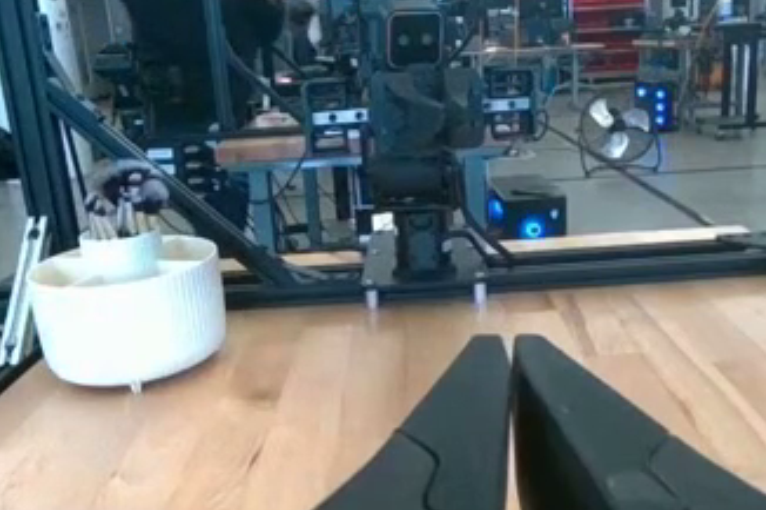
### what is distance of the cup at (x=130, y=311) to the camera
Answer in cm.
Around 56.8 cm

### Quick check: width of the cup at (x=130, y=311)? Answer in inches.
Around 5.6 in

